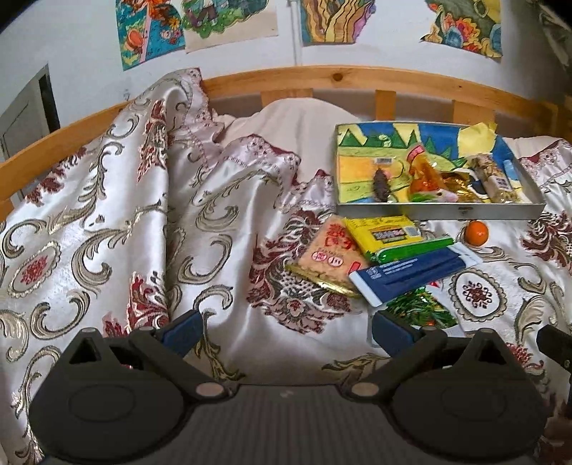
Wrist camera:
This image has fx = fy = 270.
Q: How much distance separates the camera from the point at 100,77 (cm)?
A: Around 59.3 cm.
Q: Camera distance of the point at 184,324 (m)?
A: Approximately 0.112 m.
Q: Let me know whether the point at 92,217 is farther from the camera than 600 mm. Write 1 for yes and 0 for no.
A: 0
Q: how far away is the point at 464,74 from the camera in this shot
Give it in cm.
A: It's about 44.0 cm away.
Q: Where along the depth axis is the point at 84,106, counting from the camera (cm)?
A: I'd estimate 66.8 cm.
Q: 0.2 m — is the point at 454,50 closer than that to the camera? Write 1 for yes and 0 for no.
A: 0
